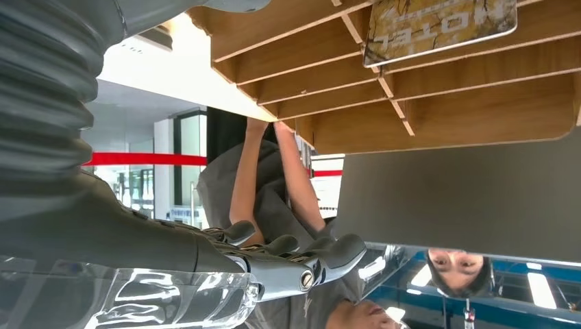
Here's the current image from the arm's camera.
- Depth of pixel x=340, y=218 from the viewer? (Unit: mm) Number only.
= 328
